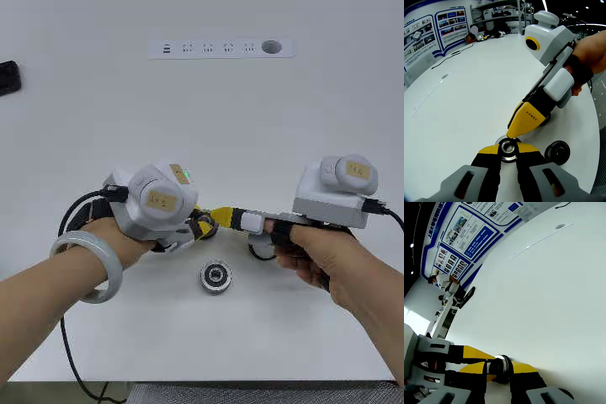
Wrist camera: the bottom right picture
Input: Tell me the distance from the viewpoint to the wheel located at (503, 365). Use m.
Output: 0.12 m.
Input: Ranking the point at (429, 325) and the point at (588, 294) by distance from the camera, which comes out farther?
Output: The point at (429, 325).
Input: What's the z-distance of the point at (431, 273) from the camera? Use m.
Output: 3.21 m.
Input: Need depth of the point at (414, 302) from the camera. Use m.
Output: 3.16 m.
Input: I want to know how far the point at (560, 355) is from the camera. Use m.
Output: 0.10 m.
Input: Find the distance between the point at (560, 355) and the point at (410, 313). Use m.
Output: 4.64 m.
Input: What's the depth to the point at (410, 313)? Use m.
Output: 2.96 m.
